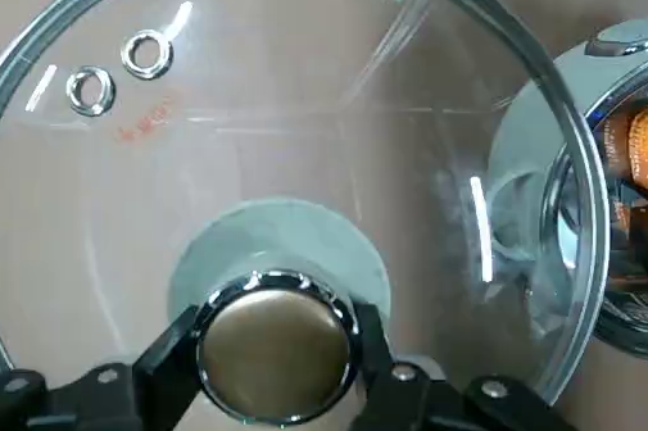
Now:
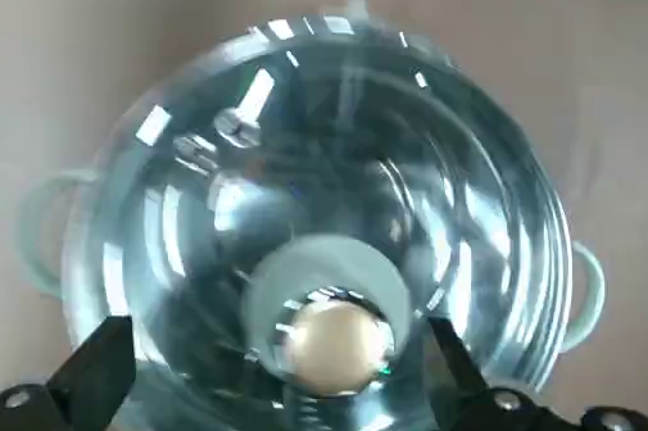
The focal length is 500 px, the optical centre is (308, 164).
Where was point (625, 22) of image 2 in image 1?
out of view
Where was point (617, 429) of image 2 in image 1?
on the gripper
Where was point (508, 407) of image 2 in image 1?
on the gripper
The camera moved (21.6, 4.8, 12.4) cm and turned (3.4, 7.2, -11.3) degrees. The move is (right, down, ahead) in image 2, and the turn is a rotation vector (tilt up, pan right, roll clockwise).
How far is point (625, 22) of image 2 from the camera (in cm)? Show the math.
In image 1: out of view, so can't triangulate
Depth by eye ≈ 35.4 cm
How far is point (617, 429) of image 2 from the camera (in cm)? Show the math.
In image 1: it moves with the camera, so can't triangulate
Depth by eye ≈ 8.7 cm
